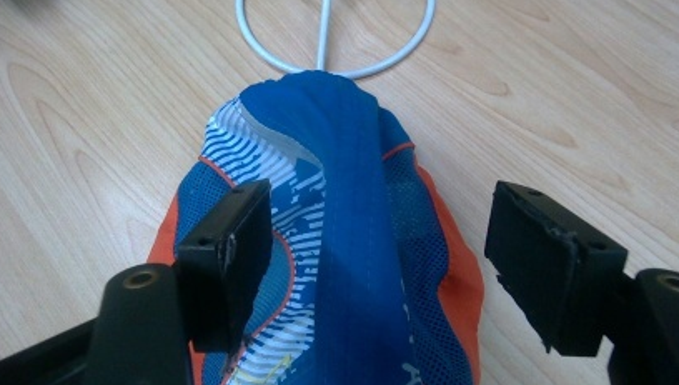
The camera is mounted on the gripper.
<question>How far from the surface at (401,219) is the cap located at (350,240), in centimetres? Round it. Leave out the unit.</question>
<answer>6</answer>
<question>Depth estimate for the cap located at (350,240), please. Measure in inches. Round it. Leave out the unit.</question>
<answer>4</answer>
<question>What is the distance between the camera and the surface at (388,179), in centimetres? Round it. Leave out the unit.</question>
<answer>17</answer>
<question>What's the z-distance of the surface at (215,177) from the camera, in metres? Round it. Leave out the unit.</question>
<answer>0.17</answer>
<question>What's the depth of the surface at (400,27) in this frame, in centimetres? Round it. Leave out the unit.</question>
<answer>24</answer>
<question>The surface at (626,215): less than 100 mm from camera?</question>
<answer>nope</answer>
